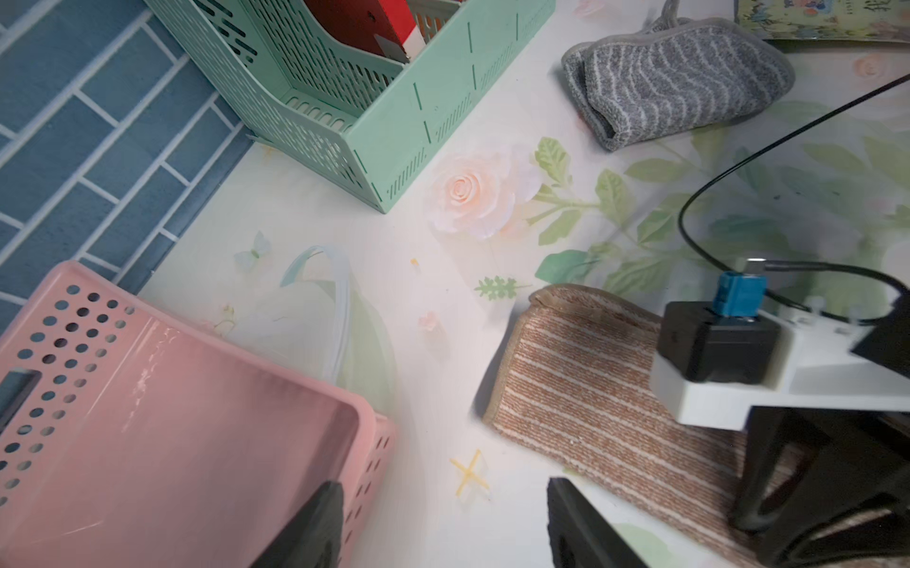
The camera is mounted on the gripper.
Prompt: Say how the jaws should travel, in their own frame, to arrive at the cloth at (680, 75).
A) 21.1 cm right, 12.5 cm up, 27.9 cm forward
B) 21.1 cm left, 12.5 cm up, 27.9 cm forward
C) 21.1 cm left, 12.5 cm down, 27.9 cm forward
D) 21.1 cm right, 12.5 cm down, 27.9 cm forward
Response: A) 21.1 cm right, 12.5 cm up, 27.9 cm forward

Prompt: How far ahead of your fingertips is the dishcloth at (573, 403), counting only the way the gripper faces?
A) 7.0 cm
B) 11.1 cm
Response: B) 11.1 cm

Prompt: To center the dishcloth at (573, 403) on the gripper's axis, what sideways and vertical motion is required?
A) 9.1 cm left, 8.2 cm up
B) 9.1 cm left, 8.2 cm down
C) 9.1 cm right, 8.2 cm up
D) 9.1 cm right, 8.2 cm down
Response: D) 9.1 cm right, 8.2 cm down

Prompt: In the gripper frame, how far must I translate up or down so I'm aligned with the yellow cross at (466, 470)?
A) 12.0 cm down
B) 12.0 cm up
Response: A) 12.0 cm down

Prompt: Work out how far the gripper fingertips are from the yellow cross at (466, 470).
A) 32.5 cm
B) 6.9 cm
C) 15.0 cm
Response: C) 15.0 cm

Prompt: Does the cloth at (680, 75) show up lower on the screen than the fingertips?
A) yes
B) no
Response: B) no

